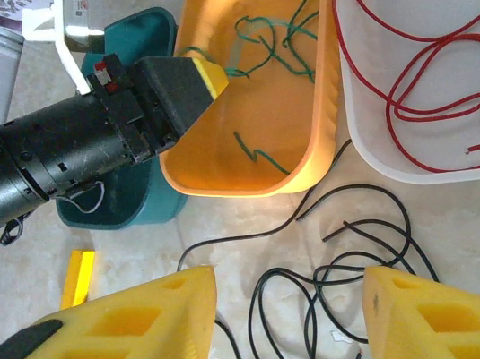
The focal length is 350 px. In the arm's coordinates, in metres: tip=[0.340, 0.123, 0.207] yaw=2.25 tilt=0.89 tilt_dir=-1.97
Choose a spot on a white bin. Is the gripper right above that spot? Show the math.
White bin: at (368, 138)
Going straight down, the gripper lands at: (425, 268)
Gap right in the picture ≈ -0.018 m
Gap up in the picture ≈ 0.086 m
Picture right, in the arm's axes = (cos(yaw), sin(yaw)) = (cos(2.25), sin(2.25)) = (-0.628, 0.778)
Picture up, in the arm's axes = (-sin(yaw), cos(yaw)) = (-0.778, -0.628)
Move = gap right · picture right + gap up · picture up = -0.018 · (-0.628, 0.778) + 0.086 · (-0.778, -0.628) = (-0.056, -0.068) m
New position = tip + move = (0.340, 0.123) + (-0.056, -0.068) = (0.284, 0.055) m
Length of the move = √((-0.056)² + (-0.068)²) = 0.088 m
Lined up (within 0.02 m)? 0.088 ≥ 0.02, so no
